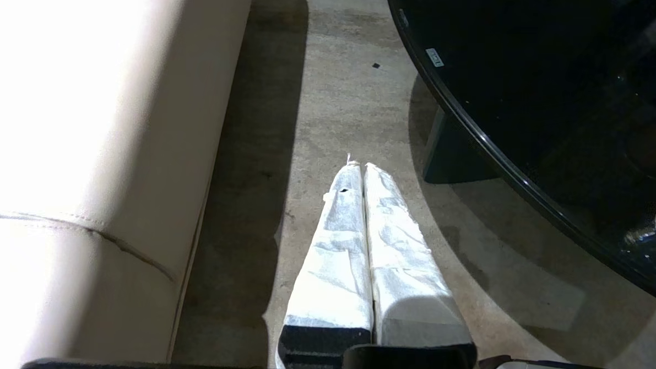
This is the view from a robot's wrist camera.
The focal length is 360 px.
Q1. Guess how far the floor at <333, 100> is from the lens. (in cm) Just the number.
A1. 88.9

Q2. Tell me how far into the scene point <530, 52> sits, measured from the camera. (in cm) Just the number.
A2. 39.7

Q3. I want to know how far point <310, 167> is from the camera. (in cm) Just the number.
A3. 80.0

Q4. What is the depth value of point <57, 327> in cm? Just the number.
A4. 25.3

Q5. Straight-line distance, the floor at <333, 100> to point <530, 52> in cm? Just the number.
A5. 53.8

